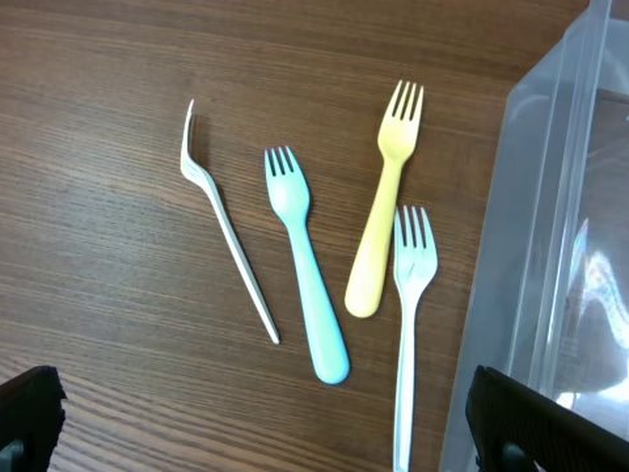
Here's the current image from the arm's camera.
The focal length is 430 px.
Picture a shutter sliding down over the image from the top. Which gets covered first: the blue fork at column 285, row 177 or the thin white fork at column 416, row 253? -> the blue fork
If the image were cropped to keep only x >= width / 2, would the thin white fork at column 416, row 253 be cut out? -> no
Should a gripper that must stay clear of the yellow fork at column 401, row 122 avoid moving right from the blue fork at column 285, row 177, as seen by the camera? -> yes
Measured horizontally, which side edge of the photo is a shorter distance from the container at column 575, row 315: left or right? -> right
